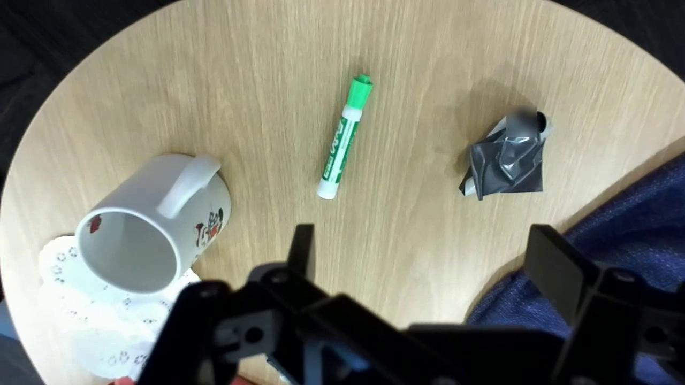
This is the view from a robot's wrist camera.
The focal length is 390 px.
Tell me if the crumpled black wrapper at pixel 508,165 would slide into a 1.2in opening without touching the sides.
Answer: no
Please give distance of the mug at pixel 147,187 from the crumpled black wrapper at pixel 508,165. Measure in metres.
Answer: Estimated: 0.294m.
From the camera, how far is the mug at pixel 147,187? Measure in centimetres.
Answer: About 31.5cm.
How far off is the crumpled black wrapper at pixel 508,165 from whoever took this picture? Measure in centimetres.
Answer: Roughly 32.7cm.
